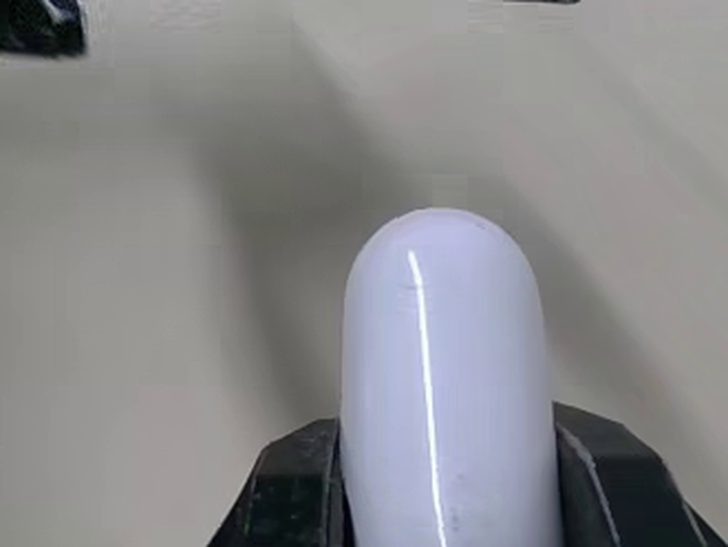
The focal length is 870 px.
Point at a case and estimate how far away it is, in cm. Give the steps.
Position in the image: (446, 440)
Edges: (343, 476), (557, 460)
Apparent span = sqrt((557 - 343)^2 + (476 - 460)^2) = 215 px
Real span ≈ 1.9 cm
Distance = focal length * real span / apparent span = 870 * 1.9 / 215 = 7.7 cm
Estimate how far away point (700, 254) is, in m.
0.242
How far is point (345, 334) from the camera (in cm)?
9.1
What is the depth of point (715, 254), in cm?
24.1
